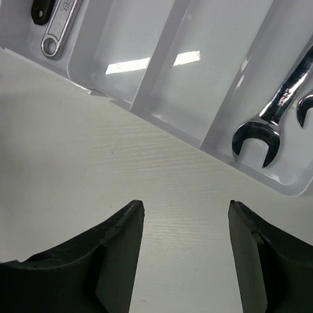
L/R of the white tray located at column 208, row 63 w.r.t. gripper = right
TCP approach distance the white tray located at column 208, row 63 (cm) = 17.7
